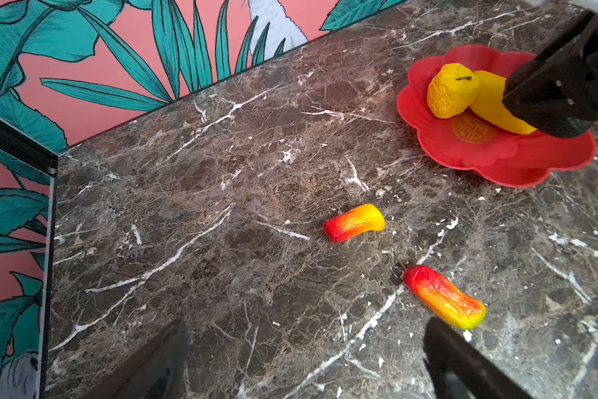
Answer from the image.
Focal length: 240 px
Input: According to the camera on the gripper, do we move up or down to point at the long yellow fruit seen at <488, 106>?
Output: up
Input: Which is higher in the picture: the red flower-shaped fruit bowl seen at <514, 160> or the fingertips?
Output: the red flower-shaped fruit bowl seen at <514, 160>
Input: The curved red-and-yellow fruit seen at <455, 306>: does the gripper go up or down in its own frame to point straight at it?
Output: down
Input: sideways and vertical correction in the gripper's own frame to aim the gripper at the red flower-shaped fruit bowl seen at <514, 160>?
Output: 0.314 meters right, 0.030 meters down
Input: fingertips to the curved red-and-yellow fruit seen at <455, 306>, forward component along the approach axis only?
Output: ~0.116 meters
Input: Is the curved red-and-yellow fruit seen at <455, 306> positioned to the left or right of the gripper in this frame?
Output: right
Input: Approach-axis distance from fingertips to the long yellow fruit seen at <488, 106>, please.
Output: ~0.314 meters
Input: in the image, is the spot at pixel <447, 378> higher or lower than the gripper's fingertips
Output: lower
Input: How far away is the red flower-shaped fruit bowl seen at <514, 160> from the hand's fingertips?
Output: ~0.417 meters
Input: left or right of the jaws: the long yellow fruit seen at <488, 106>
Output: right
